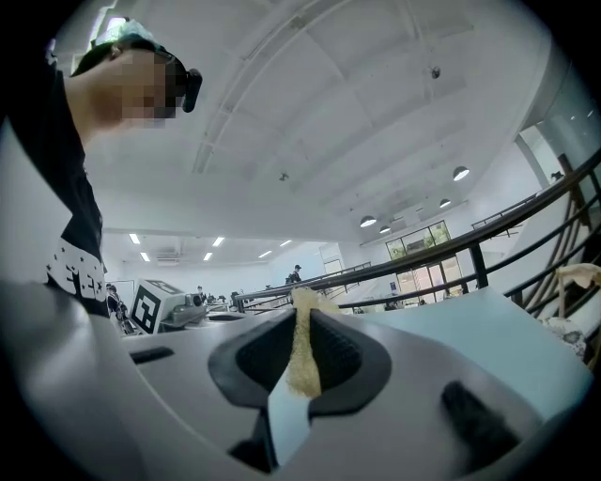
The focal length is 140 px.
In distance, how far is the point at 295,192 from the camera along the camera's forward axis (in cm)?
430.7

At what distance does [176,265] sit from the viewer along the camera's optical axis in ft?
15.722

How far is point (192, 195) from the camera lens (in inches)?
84.39

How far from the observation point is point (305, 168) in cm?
348.2

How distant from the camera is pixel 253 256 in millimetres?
6049

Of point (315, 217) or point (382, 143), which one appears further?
point (315, 217)

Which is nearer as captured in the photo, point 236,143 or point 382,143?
point 236,143

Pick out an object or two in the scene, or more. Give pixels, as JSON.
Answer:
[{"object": "sponge", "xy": [301, 349]}]

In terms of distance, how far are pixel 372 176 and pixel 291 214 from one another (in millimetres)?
2845

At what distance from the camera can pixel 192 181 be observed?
2.163 metres

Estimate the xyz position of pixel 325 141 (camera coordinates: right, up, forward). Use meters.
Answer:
(0.493, 2.172, 2.773)

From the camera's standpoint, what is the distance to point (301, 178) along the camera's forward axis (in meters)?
3.825

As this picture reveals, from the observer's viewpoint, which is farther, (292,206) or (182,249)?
(182,249)

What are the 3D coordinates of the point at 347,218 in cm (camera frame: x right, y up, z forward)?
(209.7, 95.3, 643.2)

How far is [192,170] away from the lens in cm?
215.3

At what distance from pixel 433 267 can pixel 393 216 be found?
3554 mm

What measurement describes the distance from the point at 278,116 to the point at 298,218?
263.0 cm

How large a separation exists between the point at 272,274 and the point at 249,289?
1350 mm
